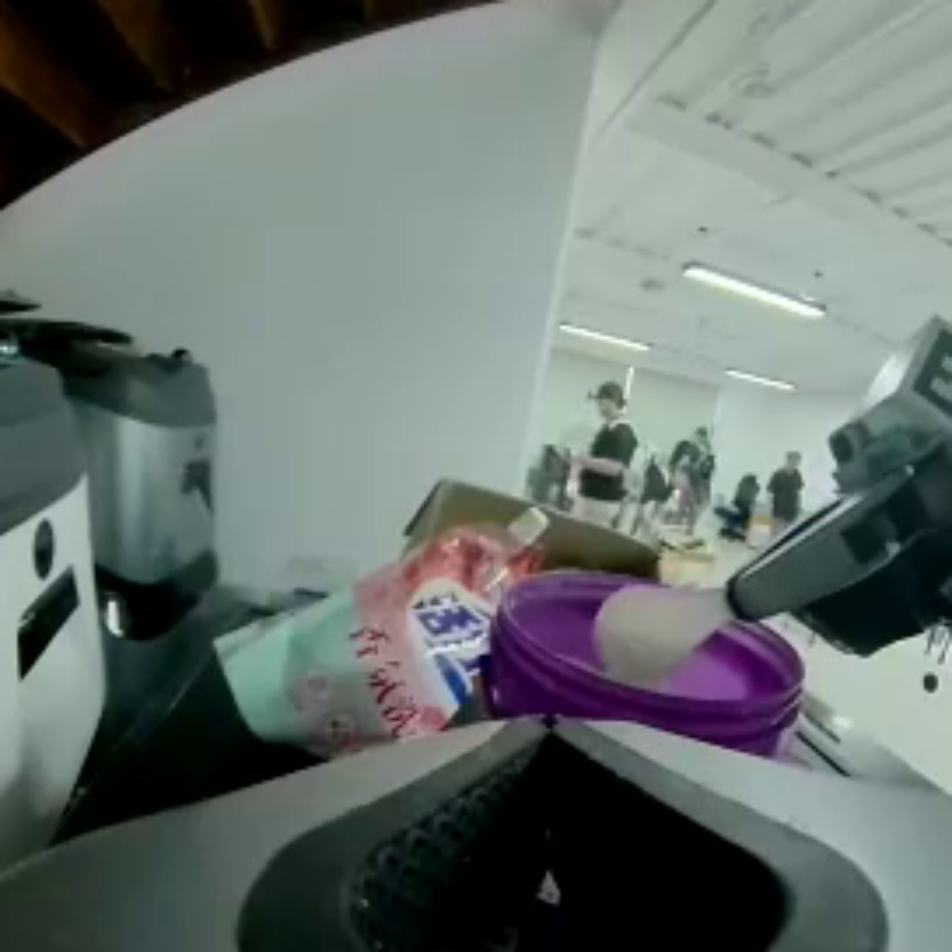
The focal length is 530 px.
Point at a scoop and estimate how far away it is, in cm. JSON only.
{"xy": [638, 635], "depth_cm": 24.5}
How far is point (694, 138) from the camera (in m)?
2.134
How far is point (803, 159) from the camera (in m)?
2.237
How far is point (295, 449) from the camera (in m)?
1.371
